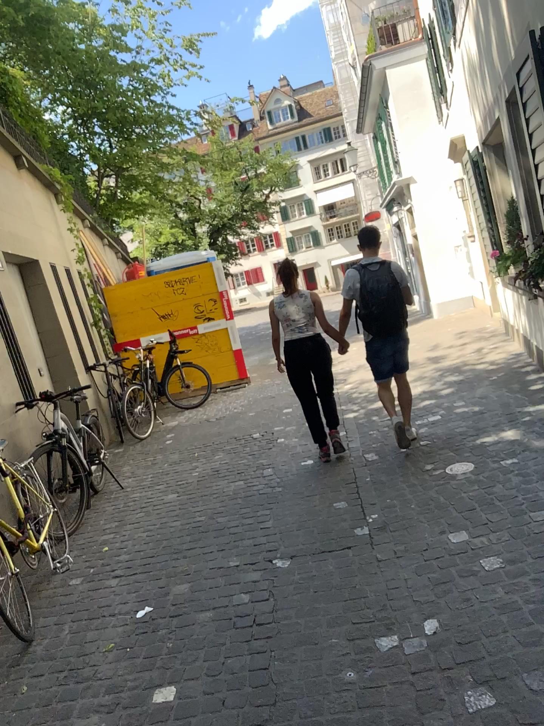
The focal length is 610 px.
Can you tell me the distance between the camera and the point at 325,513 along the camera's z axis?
12.9ft

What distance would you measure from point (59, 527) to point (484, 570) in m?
3.11

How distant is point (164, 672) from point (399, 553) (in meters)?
1.31

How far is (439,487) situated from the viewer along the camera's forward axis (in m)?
3.86

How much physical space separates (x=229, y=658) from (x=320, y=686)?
0.46 m

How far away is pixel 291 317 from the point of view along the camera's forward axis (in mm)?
4836

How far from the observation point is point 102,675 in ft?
8.53

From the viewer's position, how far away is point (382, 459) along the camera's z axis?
4680 millimetres

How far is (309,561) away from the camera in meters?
3.29

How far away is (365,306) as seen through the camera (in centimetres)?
455

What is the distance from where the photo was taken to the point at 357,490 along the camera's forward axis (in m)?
4.20

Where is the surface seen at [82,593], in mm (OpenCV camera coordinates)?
(-1093, 1326, 3482)

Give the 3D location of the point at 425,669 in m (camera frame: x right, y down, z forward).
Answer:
(0.56, 1.13, 2.23)

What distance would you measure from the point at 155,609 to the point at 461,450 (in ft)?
7.93

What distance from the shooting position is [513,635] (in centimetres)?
227

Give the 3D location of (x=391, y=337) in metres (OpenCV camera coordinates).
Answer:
(0.91, -0.18, 4.69)
